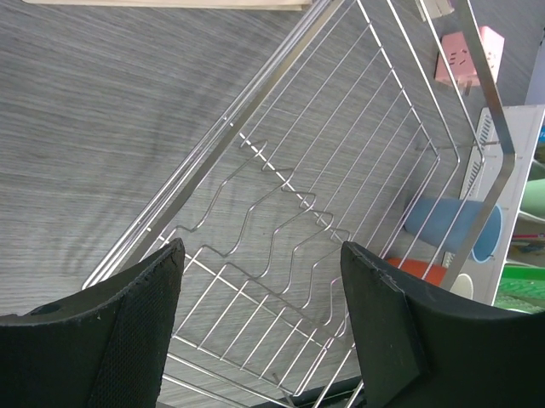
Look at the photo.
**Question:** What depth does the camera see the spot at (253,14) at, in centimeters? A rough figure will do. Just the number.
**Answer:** 30

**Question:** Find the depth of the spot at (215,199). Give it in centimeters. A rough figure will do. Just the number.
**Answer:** 31

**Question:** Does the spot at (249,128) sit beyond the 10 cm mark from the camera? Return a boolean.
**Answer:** true

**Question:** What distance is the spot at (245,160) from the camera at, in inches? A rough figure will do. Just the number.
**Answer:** 13

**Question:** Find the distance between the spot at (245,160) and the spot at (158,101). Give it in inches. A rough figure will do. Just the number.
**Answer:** 4

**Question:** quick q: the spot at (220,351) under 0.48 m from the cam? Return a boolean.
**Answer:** true

